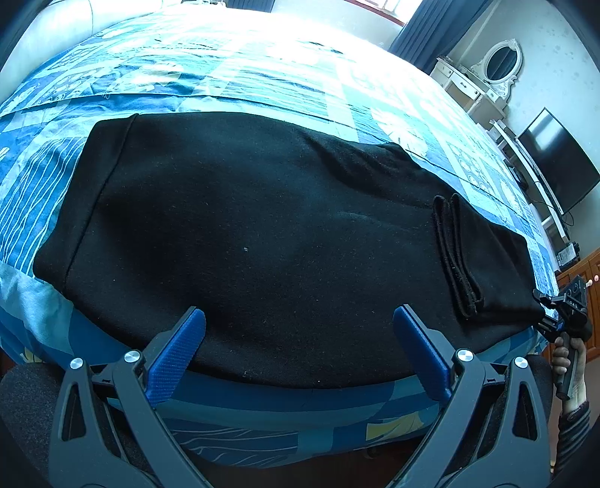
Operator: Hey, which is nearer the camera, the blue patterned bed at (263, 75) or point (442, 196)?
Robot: point (442, 196)
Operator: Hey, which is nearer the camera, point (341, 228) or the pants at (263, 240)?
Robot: the pants at (263, 240)
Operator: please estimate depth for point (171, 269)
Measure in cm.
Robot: It's 10.9 cm away.
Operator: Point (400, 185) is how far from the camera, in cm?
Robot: Depth: 21.7 cm.
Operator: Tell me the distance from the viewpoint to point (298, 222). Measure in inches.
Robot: Approximately 5.7 in.
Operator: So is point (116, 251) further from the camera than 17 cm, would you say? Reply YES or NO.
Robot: NO.
